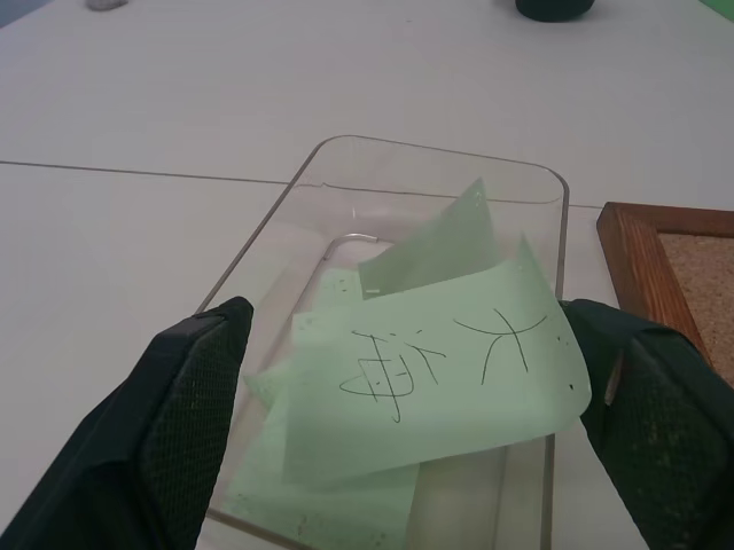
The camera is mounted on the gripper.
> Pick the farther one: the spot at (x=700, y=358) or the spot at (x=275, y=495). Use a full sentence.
Comparing how far the spot at (x=700, y=358) and the spot at (x=275, y=495) are from the camera, the farther is the spot at (x=275, y=495).
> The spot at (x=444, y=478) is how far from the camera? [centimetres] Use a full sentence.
Along the camera's viewing axis, the spot at (x=444, y=478) is 14.9 centimeters out.
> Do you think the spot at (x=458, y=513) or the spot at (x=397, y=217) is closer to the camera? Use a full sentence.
From the camera's viewpoint, the closer of the spot at (x=458, y=513) and the spot at (x=397, y=217) is the spot at (x=458, y=513).
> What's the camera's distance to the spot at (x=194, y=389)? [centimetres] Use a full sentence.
The z-distance from the camera to the spot at (x=194, y=389) is 7.0 centimeters.
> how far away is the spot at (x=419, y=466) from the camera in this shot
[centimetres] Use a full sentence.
The spot at (x=419, y=466) sits 14.3 centimeters from the camera.
